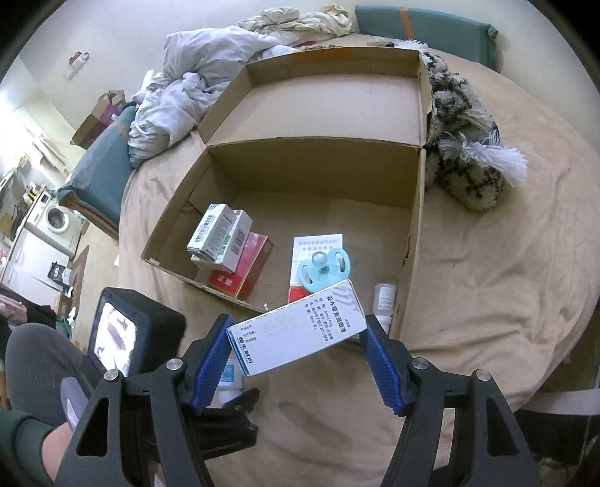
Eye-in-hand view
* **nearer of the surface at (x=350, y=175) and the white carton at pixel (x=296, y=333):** the white carton at pixel (x=296, y=333)
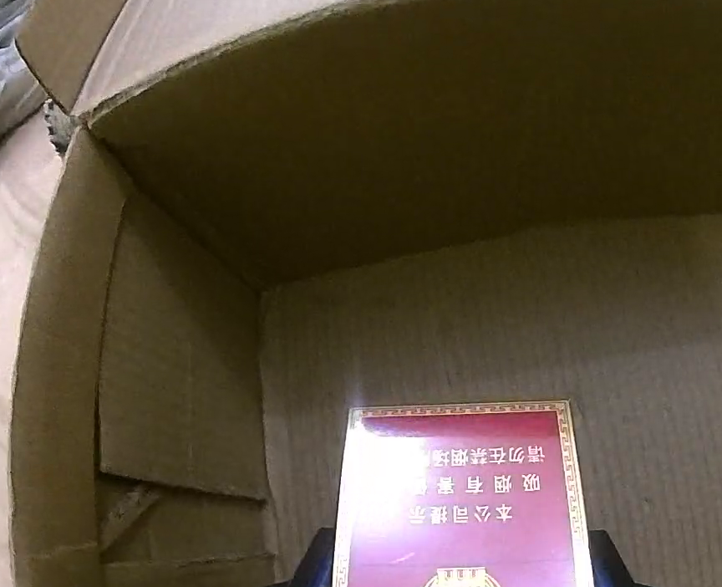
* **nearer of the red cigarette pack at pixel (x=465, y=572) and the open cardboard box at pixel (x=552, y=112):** the red cigarette pack
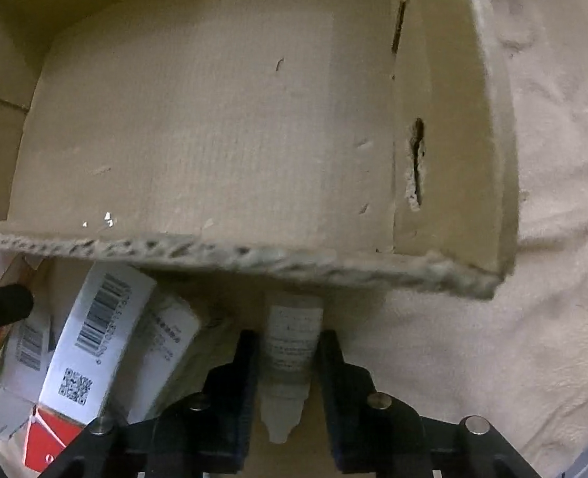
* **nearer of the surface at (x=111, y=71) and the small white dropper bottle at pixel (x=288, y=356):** the small white dropper bottle at pixel (x=288, y=356)
